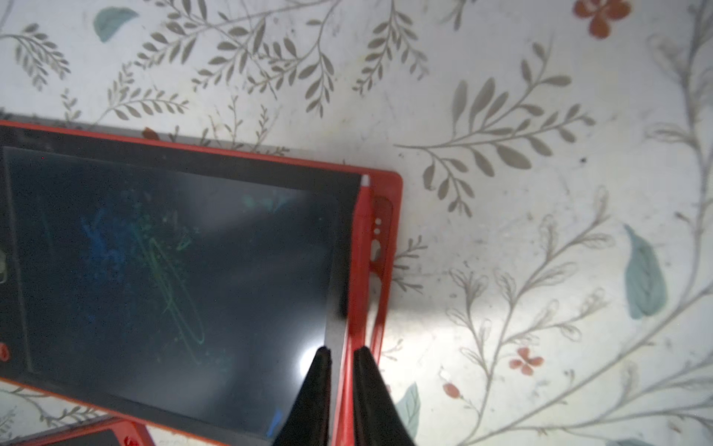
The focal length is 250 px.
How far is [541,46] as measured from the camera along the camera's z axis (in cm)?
8.7

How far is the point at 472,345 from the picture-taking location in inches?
4.22

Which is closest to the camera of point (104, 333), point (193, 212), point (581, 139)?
point (581, 139)

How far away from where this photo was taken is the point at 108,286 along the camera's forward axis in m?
0.128

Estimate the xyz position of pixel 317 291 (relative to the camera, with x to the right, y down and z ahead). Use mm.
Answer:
(-13, 30, 112)

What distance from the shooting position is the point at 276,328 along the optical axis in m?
0.118

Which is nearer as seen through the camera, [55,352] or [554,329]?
[554,329]

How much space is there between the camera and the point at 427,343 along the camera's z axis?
110 mm

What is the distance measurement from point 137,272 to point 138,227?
0.021 m

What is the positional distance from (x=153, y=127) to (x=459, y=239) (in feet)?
0.465

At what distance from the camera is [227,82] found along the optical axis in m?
0.105

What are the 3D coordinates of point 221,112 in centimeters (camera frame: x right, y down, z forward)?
(-5.3, -4.3, 10.8)

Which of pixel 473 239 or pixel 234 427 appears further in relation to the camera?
pixel 234 427

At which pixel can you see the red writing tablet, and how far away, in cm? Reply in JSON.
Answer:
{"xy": [173, 250], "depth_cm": 11.9}

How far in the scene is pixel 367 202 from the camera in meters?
0.098

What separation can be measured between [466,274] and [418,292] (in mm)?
21

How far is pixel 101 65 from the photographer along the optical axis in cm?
11.3

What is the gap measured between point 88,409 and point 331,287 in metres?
0.172
